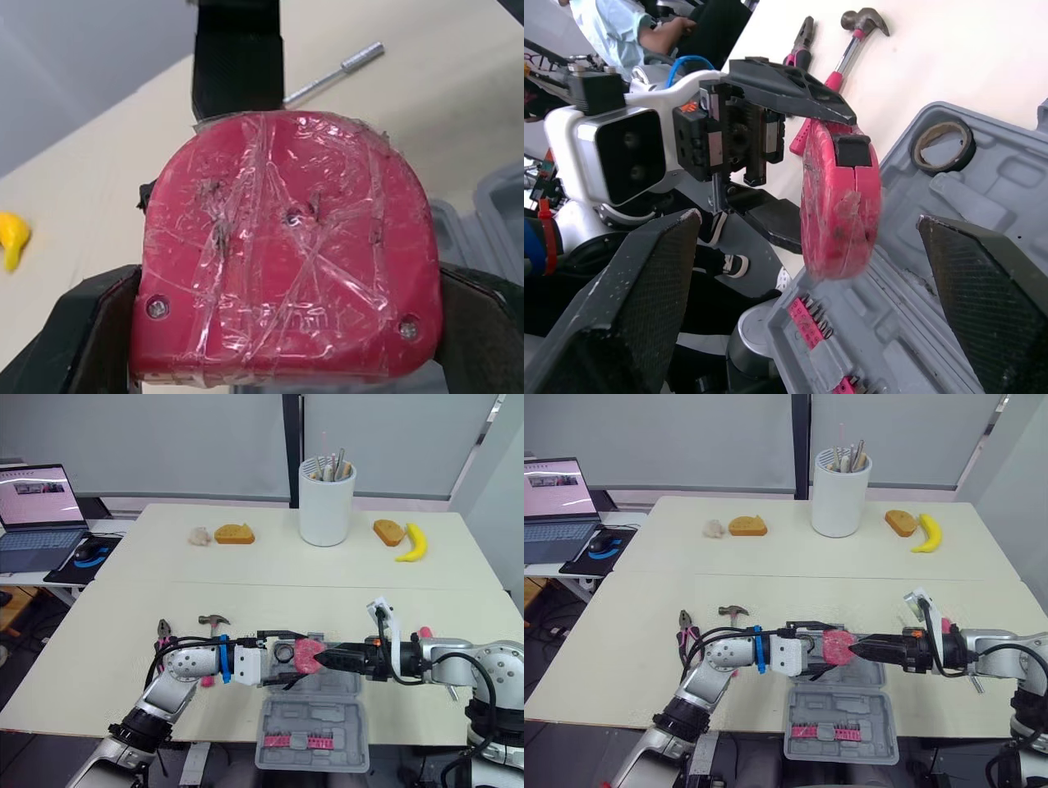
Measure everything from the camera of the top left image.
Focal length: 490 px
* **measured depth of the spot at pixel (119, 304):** 8.3 cm
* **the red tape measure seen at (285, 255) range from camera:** 9.2 cm
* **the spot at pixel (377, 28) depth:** 41.9 cm
